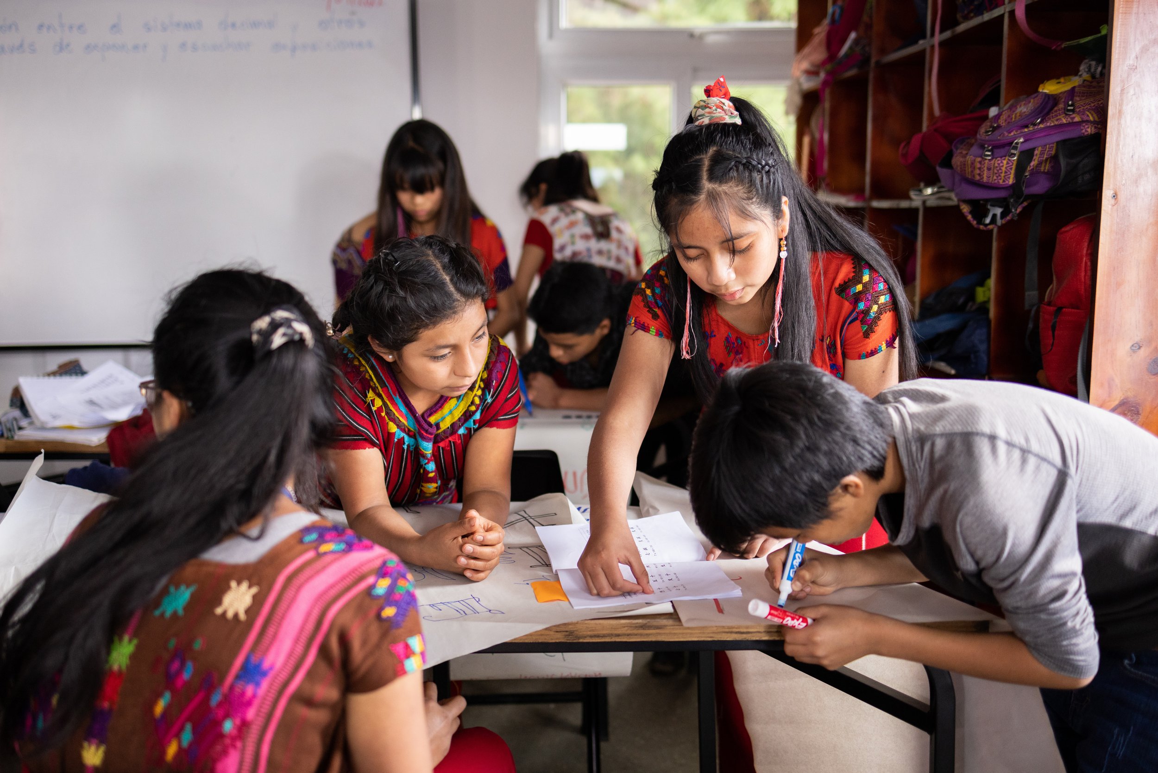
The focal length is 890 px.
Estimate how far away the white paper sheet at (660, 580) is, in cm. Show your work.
Edges: (562, 589), (730, 579)
True size parallel to the image plane ≈ 22.7 cm
Size in pixels = √((730 − 562)² + (589 − 579)²) = 168 px
Distance = focal length × true size / size in pixels = 890 × 22.7 / 168 = 120.3 cm
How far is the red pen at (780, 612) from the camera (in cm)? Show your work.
Edges: (748, 604), (807, 626)
True size parallel to the image plane ≈ 7.4 cm
Size in pixels = √((807 − 748)² + (626 − 604)²) = 63 px
Distance = focal length × true size / size in pixels = 890 × 7.4 / 63 = 104.5 cm
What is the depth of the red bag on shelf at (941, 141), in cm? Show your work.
Edges: (982, 109), (921, 181)
True size parallel to the image plane ≈ 22.9 cm
Size in pixels = √((982 − 921)² + (181 − 109)²) = 94 px
Distance = focal length × true size / size in pixels = 890 × 22.9 / 94 = 216.8 cm
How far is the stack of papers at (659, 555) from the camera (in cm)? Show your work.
Edges: (536, 527), (740, 596)
True size parallel to the image plane ≈ 31.0 cm
Size in pixels = √((740 − 536)² + (596 − 527)²) = 215 px
Distance = focal length × true size / size in pixels = 890 × 31.0 / 215 = 128.3 cm
